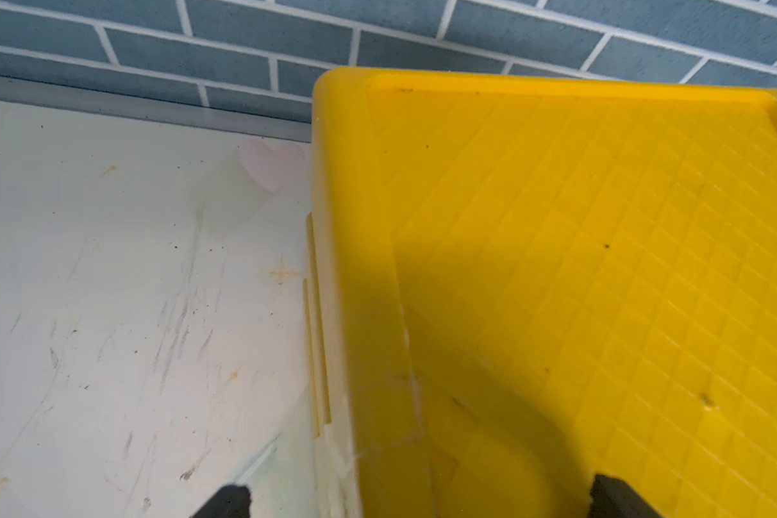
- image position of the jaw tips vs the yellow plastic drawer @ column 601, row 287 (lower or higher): lower
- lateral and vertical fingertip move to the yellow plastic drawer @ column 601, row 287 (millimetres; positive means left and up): (-50, +24)
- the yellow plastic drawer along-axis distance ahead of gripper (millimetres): 39
